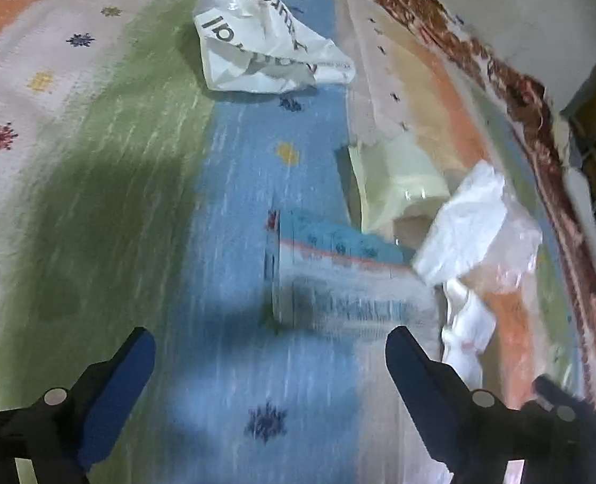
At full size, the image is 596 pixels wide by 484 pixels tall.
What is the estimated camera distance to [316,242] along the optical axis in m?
0.214

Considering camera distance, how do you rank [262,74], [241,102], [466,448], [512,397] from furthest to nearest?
[512,397] > [241,102] > [262,74] > [466,448]

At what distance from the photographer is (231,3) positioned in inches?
7.17

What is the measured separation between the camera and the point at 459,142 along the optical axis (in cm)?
42.7

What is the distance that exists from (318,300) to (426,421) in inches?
4.83

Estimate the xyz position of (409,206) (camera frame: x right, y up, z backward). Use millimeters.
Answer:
(86, 27, -242)

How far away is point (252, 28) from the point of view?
0.641 feet

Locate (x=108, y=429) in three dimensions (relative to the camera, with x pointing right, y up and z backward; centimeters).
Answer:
(-5.0, -5.1, -6.6)

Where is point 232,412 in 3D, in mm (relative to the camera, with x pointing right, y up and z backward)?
(-31, -85, -144)

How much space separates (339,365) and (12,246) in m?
0.194

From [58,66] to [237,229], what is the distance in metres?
0.186

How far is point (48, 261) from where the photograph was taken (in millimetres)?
125

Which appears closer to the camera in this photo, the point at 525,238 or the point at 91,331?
the point at 91,331

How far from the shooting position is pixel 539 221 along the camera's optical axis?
1.740 ft

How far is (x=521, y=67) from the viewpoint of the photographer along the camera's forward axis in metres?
0.882

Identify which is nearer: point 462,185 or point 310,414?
point 310,414

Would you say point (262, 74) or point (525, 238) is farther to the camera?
point (525, 238)

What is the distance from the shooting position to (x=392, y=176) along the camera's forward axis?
0.226 metres

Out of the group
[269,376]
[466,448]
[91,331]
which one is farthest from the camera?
[269,376]

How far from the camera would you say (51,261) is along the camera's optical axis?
0.126 metres

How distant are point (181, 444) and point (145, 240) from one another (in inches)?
4.16

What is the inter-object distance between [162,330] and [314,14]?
0.451m

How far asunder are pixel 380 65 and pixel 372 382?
15.67 inches
